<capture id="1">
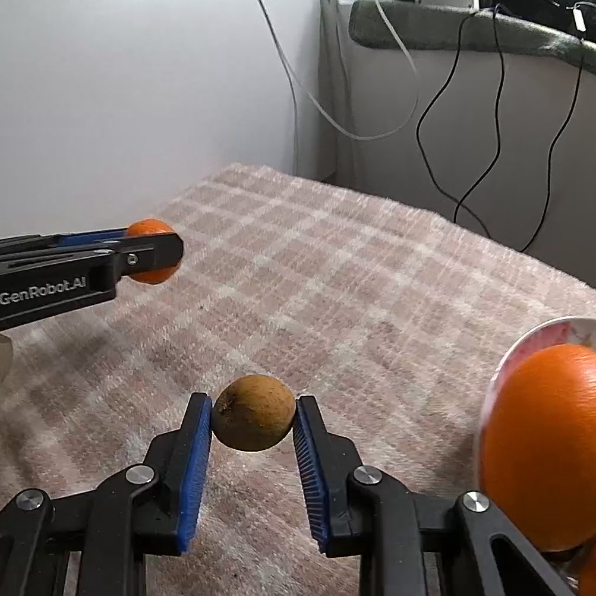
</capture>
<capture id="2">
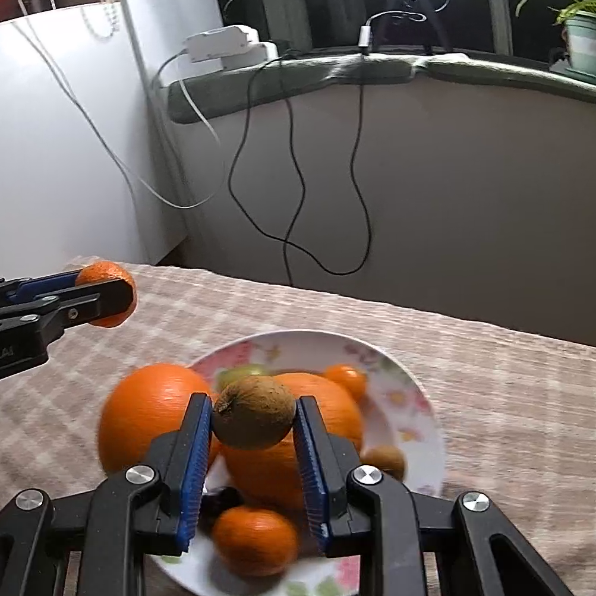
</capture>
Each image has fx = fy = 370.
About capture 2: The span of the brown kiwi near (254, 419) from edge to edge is 26 mm.
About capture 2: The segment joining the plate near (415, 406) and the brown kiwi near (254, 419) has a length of 125 mm.
